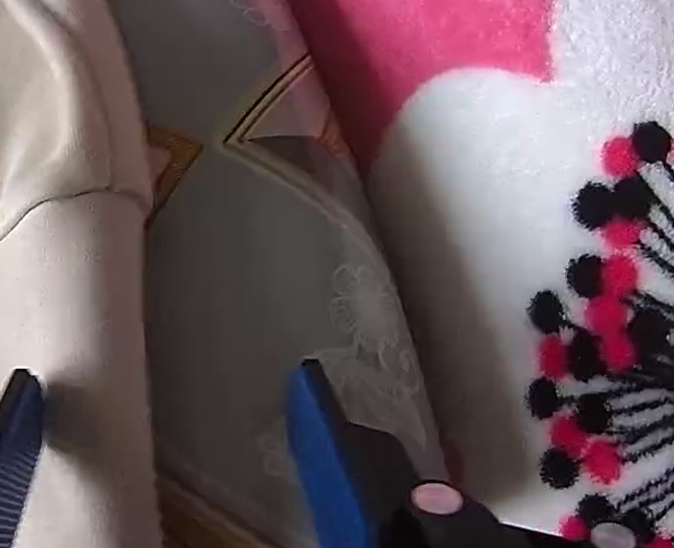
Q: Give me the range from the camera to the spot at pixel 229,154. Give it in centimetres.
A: It's roughly 15.3cm from the lens.
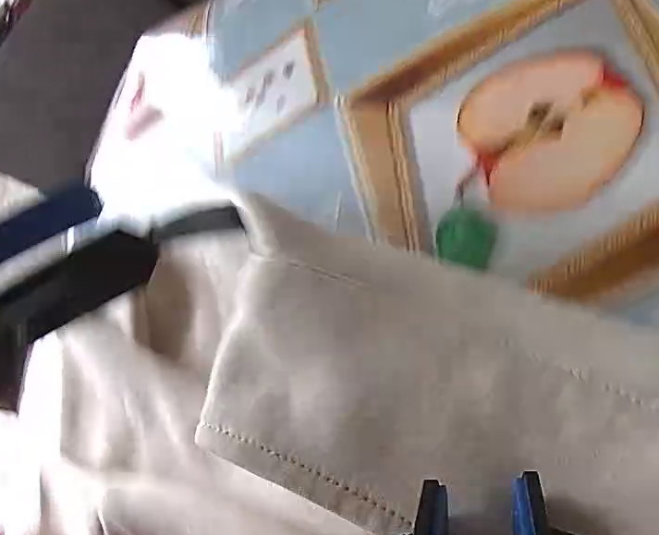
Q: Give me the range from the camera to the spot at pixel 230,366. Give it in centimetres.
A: It's roughly 18.7cm from the lens.
